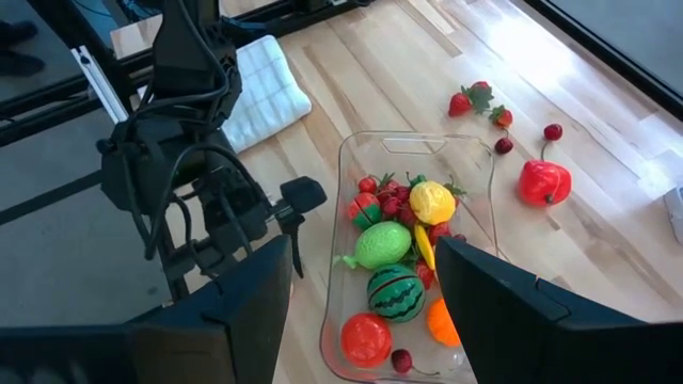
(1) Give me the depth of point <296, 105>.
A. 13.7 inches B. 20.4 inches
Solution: B
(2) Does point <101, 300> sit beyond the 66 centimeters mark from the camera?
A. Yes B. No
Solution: A
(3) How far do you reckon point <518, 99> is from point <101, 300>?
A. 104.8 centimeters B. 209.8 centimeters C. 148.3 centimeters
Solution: C
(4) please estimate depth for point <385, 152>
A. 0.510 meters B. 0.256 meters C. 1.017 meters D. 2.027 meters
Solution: A
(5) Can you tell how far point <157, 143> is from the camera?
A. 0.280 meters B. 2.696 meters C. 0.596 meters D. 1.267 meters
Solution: A
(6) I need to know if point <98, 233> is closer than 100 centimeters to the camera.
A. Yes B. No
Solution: B
